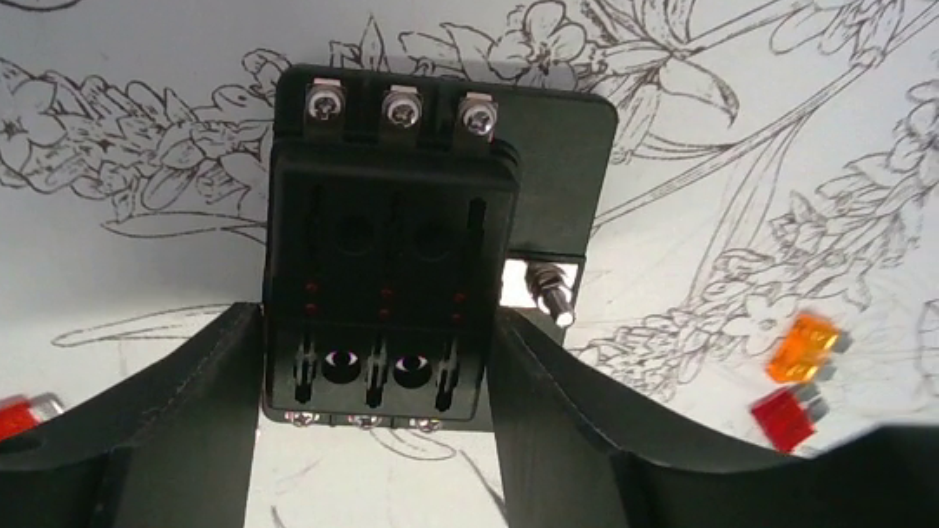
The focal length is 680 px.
How far is the fuse box at pixel (384,261) from the end of the gripper fingers?
0.02 m

